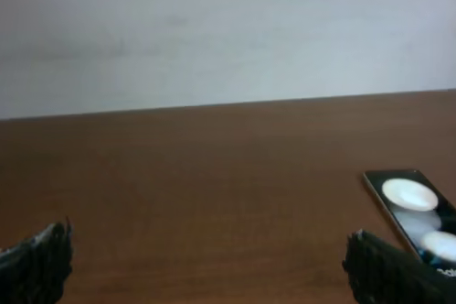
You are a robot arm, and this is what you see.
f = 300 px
Query: Is the phone located at 450,247 sitting left or right of the fingertips?
[1] left
[2] right
Result: [2]
Query: Suppose you drive the end effector forward by 60mm. Would you still come up short of the phone located at 450,247?
[1] Yes
[2] No
Result: [1]
